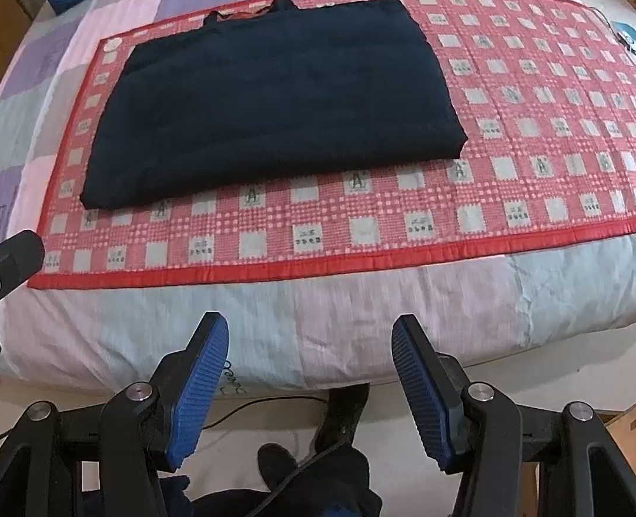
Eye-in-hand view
What is the distance between the camera and the red mat located at (499,206) in cm?

50.5cm.

I'd like the distance from the camera to point (87,40). (Unit: cm)

76.8cm.

Ranking point (486,274) and point (277,56) by distance from the camera, which comes out farther?

Point (277,56).

Of the two, point (123,184) and point (450,22), which is closest to the camera?

Point (123,184).

How far into the scene is point (69,186), counting from the camera in cm?

58.3cm.

What distance separates point (69,186) from the red mat located at (499,206) in cm?

77.5cm.

Need depth of point (171,93) from the camera. (Unit: cm)

54.8cm.

Kindly provide the distance between point (486,274) and point (277,56). (Unit: cm)

46.1cm.

